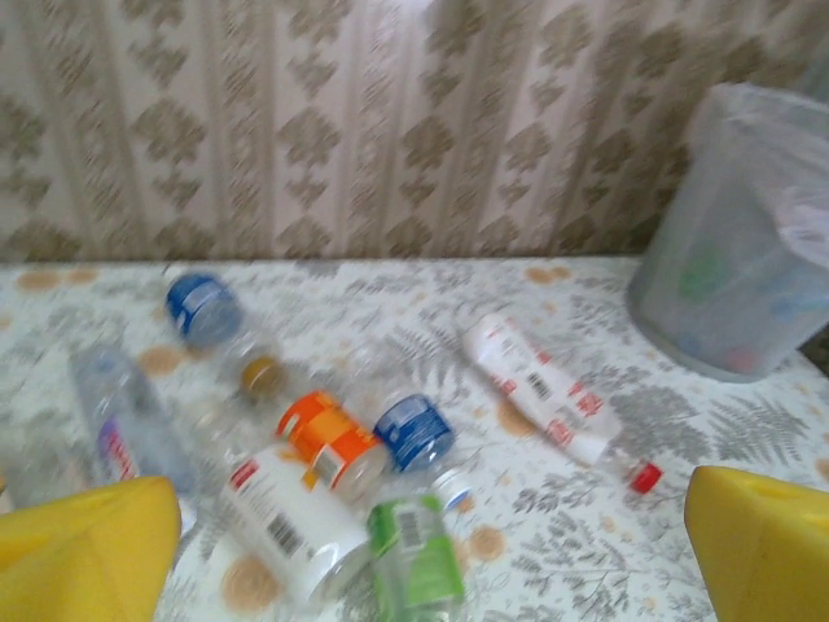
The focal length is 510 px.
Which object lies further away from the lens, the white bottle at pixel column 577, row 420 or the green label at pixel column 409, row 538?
white bottle
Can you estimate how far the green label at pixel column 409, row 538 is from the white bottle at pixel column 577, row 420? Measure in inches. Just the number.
9.3
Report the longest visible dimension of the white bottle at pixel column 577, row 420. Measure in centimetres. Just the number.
22.9
